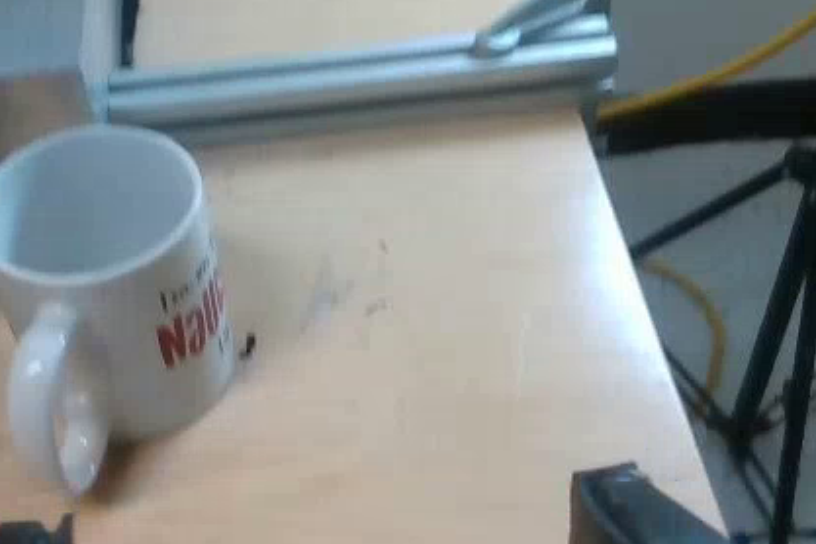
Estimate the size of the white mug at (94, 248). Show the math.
Real size ~ 11.9 cm
Edge pixels: (70, 129), (133, 438)
Size in pixels = sqrt((133 - 70)**2 + (438 - 129)**2) = 315 px
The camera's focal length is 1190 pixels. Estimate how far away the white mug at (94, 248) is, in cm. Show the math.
Depth = focal length * real size / size in pixels = 1190 * 11.9 / 315 = 45.0 cm
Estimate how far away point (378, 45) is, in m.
0.58
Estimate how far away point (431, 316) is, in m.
0.49
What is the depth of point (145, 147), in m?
0.44
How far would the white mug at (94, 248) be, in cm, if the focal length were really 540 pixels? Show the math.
Depth = focal length * real size / size in pixels = 540 * 11.9 / 315 = 20.4 cm
